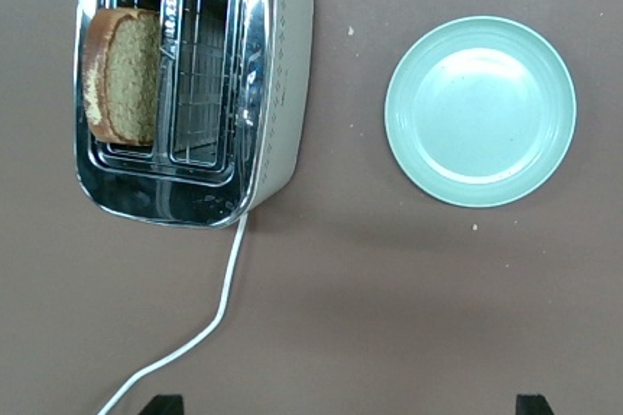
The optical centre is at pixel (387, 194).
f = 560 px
1. Please state where the slice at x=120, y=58 is relative to the camera as three numbers (x, y, z) in meters, using axes x right, y down, z forward.
-0.197, -0.100, 0.410
2. Suppose the camera sits at the origin with axes x right, y down, z forward. Where, in meters, is the toaster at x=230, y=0?
-0.119, -0.146, 0.422
